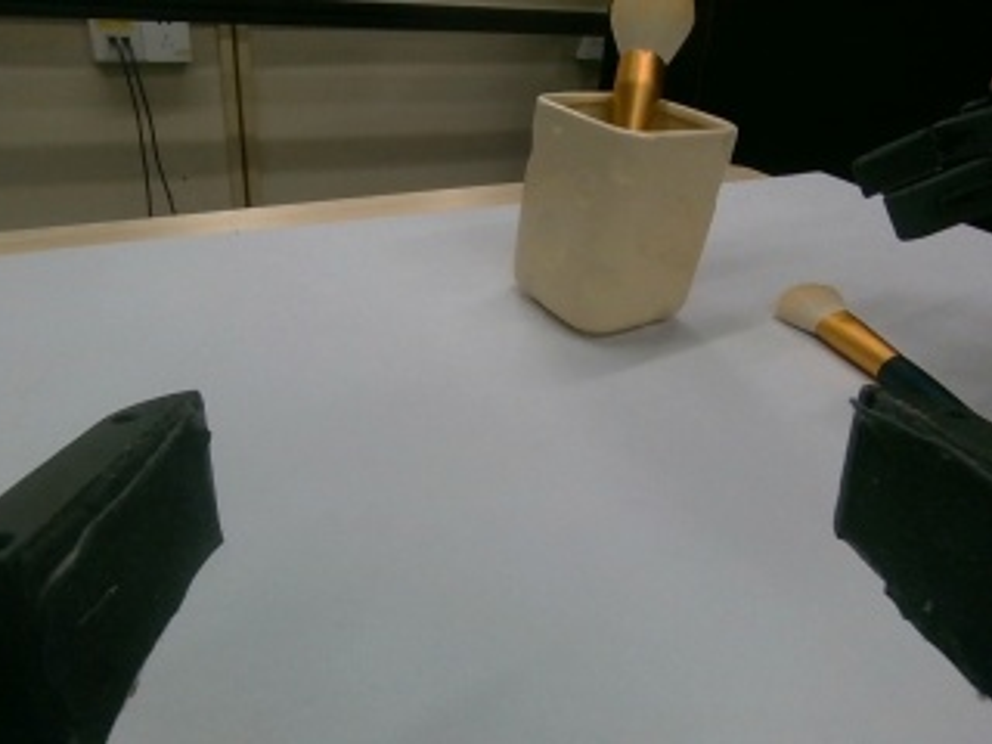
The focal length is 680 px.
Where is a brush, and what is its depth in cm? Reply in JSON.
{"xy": [813, 311], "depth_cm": 38.3}
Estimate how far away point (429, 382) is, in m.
0.311
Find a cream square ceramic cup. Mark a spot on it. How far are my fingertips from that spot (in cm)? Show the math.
Where the fingertips would meet: at (517, 417), depth ≈ 11.4 cm
Cream square ceramic cup: at (621, 187), depth ≈ 31.0 cm
Ahead = object depth - fingertip depth = 31.0 - 11.4 = 19.6 cm
Right of the fingertips ≈ 6.5 cm
Down from the fingertips ≈ -9.3 cm
Total distance = √(ahead² + right² + down²) = √(19.6² + 6.5² + (-9.3)²) = 22.6 cm
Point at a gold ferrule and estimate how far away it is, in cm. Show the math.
Position in the image: (847, 336)
Edge pixels: (824, 317), (882, 363)
Span in the image = √((882 - 824)² + (363 - 317)²) = 74 px
Physical span ≈ 4.0 cm
Distance from the camera = focal length · physical span / span in the image = 680 · 4.0 / 74 = 36.8 cm
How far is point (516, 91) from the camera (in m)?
1.708
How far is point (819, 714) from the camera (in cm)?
19.1
